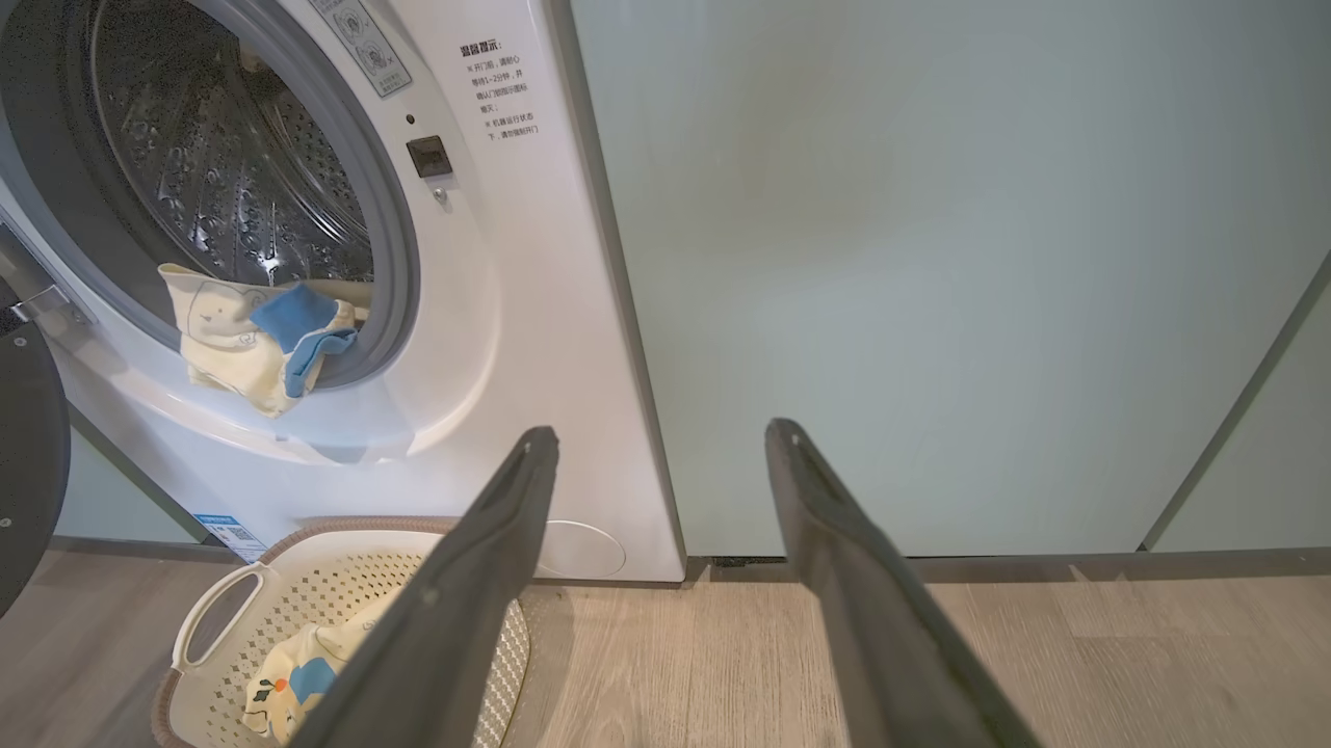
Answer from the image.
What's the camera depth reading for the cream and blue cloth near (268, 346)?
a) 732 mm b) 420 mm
b
